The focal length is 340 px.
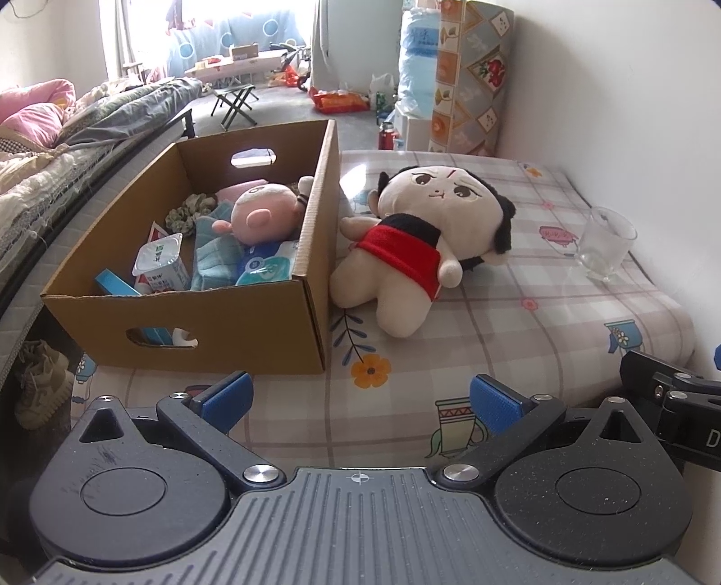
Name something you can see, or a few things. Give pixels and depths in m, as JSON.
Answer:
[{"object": "box", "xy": [189, 324], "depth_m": 0.243}, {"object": "teal cloth", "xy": [216, 261], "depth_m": 0.367}, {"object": "scrunchie", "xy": [189, 212], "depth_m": 0.466}, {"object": "tablecloth", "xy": [518, 342], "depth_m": 0.301}, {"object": "pink plush", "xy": [266, 212], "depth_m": 0.331}, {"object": "milk carton", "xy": [162, 266], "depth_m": 0.323}]

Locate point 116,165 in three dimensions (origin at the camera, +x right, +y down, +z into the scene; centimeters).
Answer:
(-77.3, -41.3, 79.5)

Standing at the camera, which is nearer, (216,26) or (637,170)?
(637,170)

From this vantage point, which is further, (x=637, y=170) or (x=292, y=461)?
(x=637, y=170)

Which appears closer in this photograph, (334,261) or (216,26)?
(334,261)

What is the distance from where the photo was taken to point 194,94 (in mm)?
1089

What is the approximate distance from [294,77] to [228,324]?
3.493 metres

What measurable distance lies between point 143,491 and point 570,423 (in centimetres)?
10.7

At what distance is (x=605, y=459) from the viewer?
0.056 metres

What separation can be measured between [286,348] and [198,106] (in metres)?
3.236

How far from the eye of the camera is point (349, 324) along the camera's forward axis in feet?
1.091

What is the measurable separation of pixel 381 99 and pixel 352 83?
13.50 inches

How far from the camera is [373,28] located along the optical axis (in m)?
1.901

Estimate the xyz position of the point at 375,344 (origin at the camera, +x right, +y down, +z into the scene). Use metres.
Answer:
(0.012, 0.044, 0.313)

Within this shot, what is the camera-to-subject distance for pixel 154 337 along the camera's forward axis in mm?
283

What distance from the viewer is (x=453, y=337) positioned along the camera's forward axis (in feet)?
1.031

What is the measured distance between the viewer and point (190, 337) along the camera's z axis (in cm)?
31.1

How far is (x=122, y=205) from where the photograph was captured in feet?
1.145
